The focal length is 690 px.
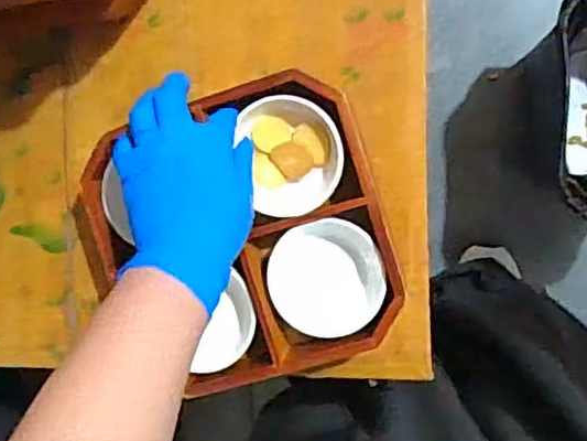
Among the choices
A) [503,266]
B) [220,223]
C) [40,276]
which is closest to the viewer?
[220,223]

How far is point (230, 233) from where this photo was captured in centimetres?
43.2

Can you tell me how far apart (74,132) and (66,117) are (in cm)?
1.5

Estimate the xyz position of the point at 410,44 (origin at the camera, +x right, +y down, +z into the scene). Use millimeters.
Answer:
(89, -134, 521)

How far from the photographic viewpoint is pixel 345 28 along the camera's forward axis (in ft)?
1.728

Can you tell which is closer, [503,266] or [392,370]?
[392,370]

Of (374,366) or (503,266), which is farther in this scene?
(503,266)

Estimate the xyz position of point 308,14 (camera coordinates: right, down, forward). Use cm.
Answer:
(1.2, -15.9, 52.9)

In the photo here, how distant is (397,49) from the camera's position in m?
0.523

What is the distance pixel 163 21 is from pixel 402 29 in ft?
0.617

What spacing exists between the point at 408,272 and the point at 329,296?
66 mm

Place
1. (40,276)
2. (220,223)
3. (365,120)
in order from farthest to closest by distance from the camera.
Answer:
(40,276), (365,120), (220,223)

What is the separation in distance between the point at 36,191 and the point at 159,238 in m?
0.208

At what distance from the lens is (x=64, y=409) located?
1.037 feet

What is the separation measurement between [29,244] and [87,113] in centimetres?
12.2

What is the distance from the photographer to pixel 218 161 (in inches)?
17.55

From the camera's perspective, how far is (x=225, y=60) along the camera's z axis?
0.536 meters

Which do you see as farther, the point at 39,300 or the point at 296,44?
the point at 39,300

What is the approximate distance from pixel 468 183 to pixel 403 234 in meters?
0.686

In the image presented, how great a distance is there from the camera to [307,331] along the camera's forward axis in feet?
1.657

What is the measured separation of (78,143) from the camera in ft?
1.848

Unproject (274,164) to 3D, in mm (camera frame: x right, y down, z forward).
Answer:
(-14, -42, 514)

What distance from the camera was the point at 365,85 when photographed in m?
0.528
